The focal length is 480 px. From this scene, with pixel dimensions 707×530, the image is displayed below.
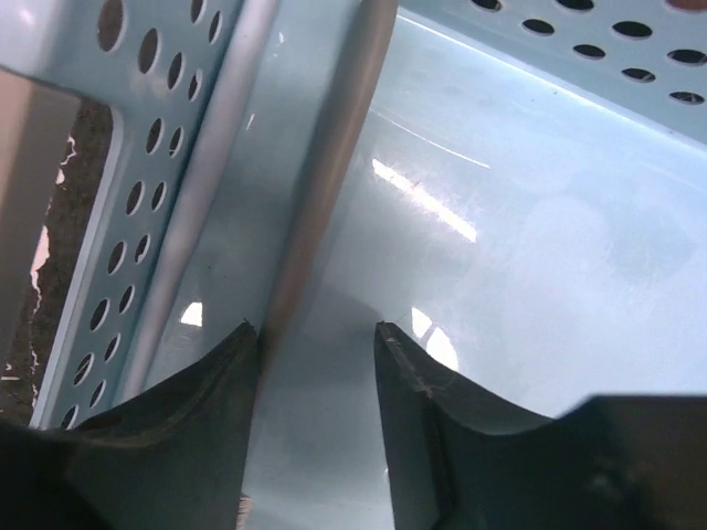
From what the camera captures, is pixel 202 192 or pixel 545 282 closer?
pixel 202 192

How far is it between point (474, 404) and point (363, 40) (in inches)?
4.03

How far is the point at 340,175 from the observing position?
0.467 ft

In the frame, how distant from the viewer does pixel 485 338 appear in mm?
160

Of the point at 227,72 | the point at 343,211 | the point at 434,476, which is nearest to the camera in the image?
the point at 434,476

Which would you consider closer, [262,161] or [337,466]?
[262,161]

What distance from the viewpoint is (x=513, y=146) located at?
0.484ft

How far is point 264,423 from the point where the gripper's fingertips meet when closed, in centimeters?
3.9

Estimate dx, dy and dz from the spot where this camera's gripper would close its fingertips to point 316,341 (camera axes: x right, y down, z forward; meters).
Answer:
(-0.001, 0.004, 0.007)

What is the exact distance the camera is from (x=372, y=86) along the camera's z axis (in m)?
0.138

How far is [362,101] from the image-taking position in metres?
0.137

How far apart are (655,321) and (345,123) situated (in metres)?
0.122

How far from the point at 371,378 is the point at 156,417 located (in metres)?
0.093

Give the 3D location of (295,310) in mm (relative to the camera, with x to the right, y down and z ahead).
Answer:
(-19, 15, 153)

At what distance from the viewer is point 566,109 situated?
0.147 meters

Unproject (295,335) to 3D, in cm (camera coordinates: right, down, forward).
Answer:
(-1.9, 2.3, 15.4)

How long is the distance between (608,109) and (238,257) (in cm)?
12.1

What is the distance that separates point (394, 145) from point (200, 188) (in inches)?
2.30

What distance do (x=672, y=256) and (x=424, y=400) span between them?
0.122 meters

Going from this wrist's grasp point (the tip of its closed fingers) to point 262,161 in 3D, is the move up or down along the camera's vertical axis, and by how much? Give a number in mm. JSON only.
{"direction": "up", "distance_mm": 51}

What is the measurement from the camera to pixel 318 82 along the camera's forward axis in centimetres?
13.8

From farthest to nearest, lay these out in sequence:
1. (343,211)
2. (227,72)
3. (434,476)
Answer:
(343,211), (227,72), (434,476)

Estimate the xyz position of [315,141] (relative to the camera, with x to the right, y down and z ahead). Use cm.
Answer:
(-1.1, -3.6, 14.1)

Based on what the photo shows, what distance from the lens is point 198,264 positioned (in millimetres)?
146

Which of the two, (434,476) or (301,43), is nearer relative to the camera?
(434,476)

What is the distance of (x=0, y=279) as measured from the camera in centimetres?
6.5

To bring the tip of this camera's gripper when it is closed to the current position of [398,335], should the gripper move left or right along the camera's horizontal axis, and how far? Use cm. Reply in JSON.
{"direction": "right", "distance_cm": 2.3}
